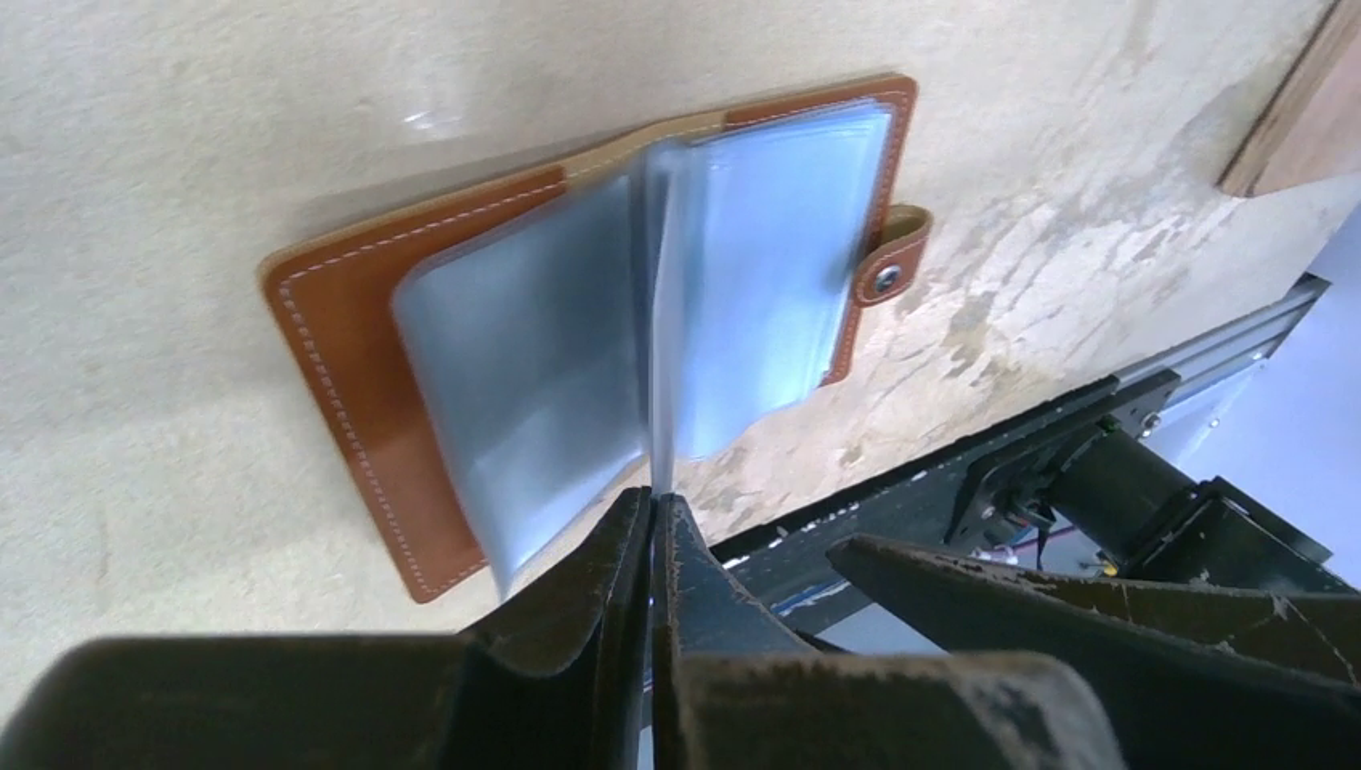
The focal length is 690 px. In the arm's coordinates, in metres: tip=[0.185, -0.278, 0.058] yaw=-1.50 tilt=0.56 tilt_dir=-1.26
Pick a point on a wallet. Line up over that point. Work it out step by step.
Wallet: pixel (559, 324)
Spot straight below the gripper: (566, 386)
Gap right in the picture ≈ 0.000 m
Gap up in the picture ≈ 0.019 m
Picture right, in the arm's axes = (cos(yaw), sin(yaw)) = (cos(-1.50), sin(-1.50)) = (0.071, -0.997)
Picture up, in the arm's axes = (-sin(yaw), cos(yaw)) = (0.997, 0.071)
Move = gap right × picture right + gap up × picture up = 0.000 × (0.071, -0.997) + 0.019 × (0.997, 0.071) = (0.019, 0.001) m
Goal = tip + move = (0.185, -0.278) + (0.019, 0.001) = (0.204, -0.277) m
Length of the move = √(0.019² + 0.001²) = 0.019 m
Lined up already (within 0.02 m)? 0.019 < 0.02, so yes
